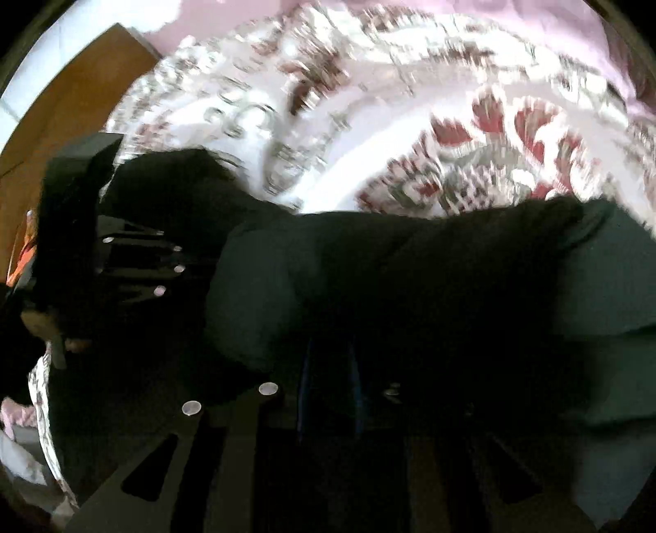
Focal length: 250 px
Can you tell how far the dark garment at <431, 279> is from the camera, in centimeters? Estimated at 8.8 cm.
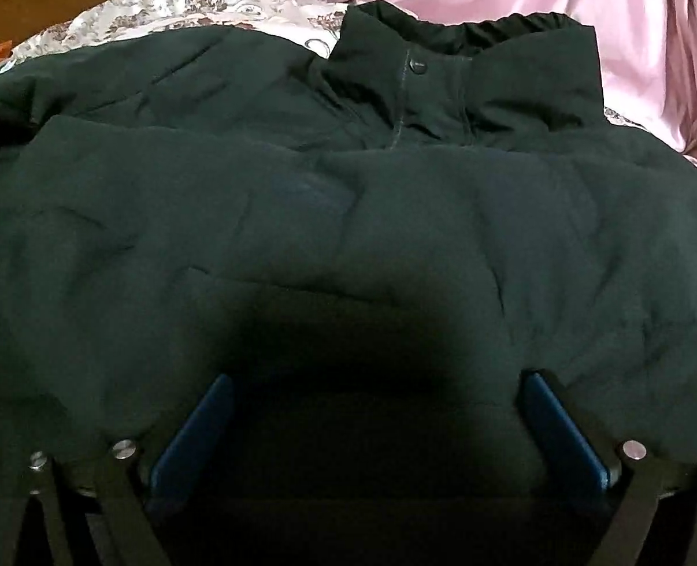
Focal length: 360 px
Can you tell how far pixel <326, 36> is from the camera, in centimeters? Estimated at 35.8 cm.
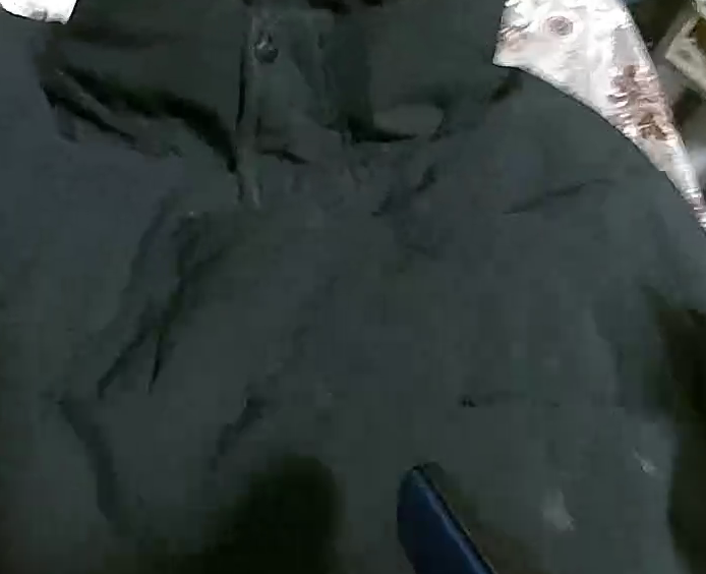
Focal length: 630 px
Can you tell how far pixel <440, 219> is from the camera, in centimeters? Estimated at 25.2 cm.
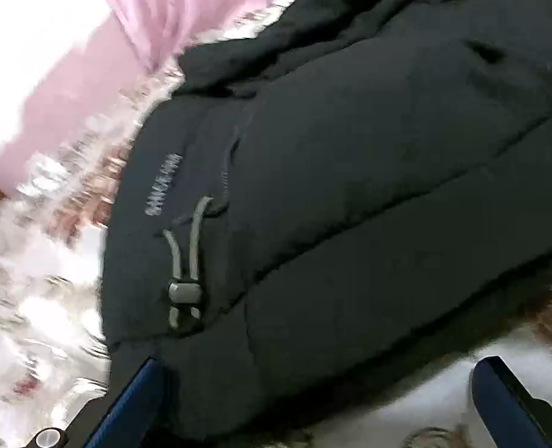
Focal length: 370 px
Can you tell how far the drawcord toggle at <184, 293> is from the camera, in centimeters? Estimated at 12.6 cm.
